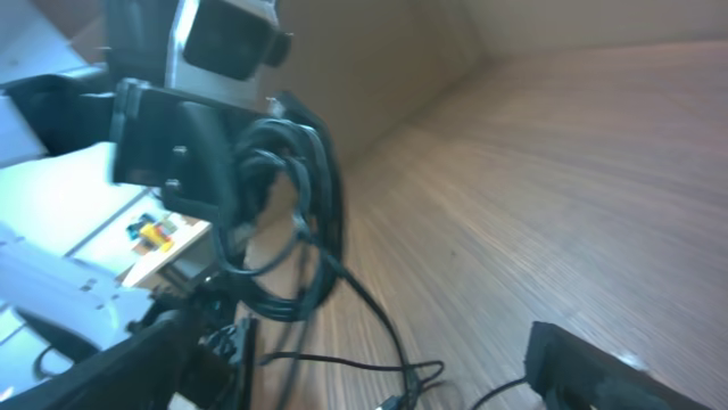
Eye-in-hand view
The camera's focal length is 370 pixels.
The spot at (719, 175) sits 31.2 cm from the camera.
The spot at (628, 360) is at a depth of 25.2 cm.
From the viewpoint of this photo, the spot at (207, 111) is 20.0 cm away.
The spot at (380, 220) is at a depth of 62.0 cm.
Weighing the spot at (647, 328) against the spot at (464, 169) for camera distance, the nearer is the spot at (647, 328).
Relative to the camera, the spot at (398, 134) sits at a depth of 88.7 cm.
